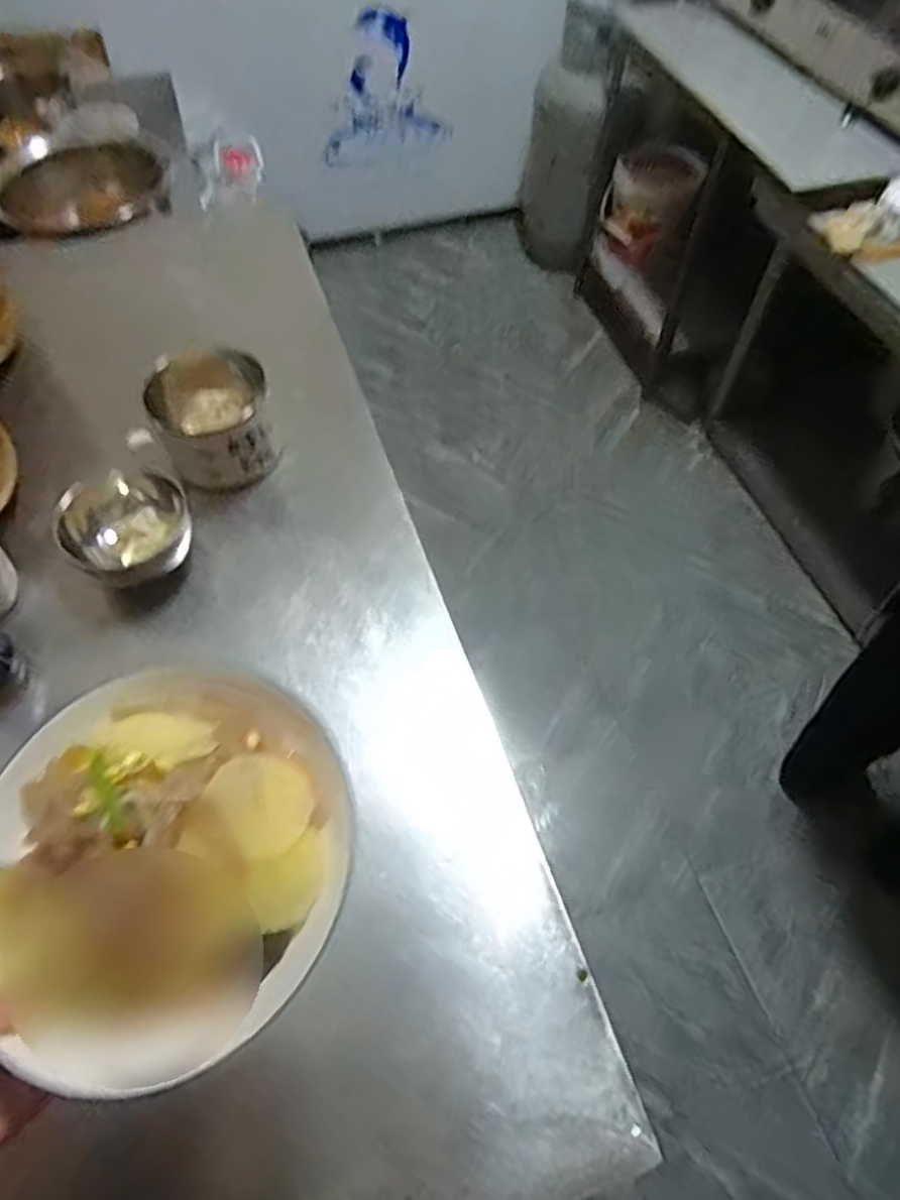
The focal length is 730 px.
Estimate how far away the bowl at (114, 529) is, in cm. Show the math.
Opposite edges: (53, 529), (193, 529)
Real span ≈ 14.5 cm
Span in pixels = 193 - 53 = 140 px
Distance = focal length * real span / span in pixels = 730 * 14.5 / 140 = 75.6 cm
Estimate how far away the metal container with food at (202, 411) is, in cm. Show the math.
Opposite edges: (211, 348), (211, 492)
Real span ≈ 16.4 cm
Span in pixels = 492 - 348 = 144 px
Distance = focal length * real span / span in pixels = 730 * 16.4 / 144 = 83.1 cm
